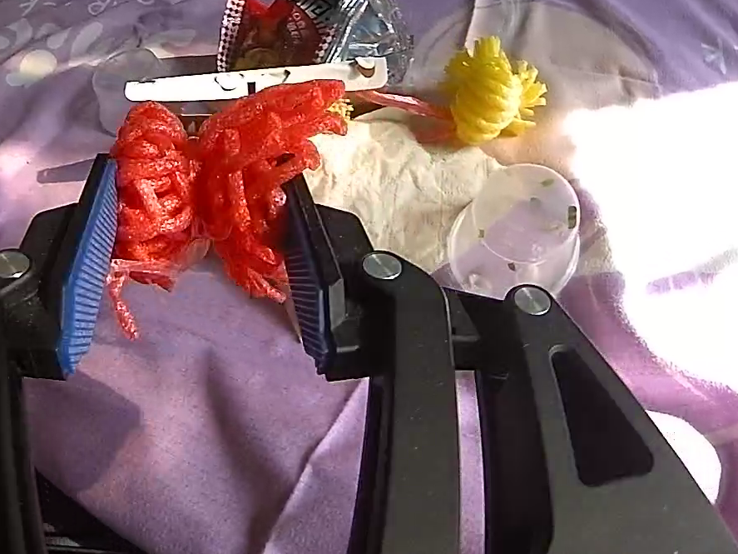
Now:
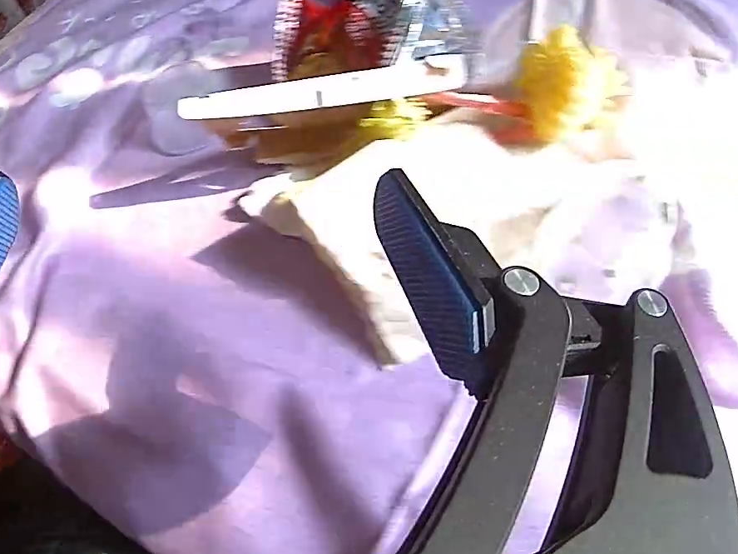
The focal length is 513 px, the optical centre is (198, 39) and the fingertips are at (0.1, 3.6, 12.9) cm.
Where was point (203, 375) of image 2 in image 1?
[130, 336]
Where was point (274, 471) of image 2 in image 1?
[194, 429]
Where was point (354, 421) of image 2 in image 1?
[267, 386]
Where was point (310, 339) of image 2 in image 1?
[232, 309]
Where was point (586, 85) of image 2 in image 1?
[504, 94]
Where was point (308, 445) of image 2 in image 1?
[225, 405]
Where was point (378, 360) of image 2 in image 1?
[294, 332]
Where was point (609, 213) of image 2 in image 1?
[519, 213]
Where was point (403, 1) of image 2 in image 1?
[342, 5]
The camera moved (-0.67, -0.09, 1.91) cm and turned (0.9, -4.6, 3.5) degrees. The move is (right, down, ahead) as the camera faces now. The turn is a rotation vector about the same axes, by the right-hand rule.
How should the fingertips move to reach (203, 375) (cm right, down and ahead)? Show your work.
Match in image 1: (130, 336)
Lens distortion: too large to triangulate
Depth by eye ~ 16.1 cm
Right of the camera ~ 0.2 cm
Down from the camera ~ 12.5 cm
From the fingertips = (right, down, depth) - fingertips = (0.2, 12.5, 16.1) - (0.1, 3.6, 12.9) = (0.1, 8.9, 3.2) cm
Between the fingers? no
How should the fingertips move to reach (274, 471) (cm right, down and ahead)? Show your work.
Match in image 1: (194, 429)
Lens distortion: too large to triangulate
Depth by eye ~ 11.7 cm
Right of the camera ~ 2.4 cm
Down from the camera ~ 13.6 cm
From the fingertips = (right, down, depth) - fingertips = (2.4, 13.6, 11.7) - (0.1, 3.6, 12.9) = (2.3, 10.0, -1.2) cm
Between the fingers? no
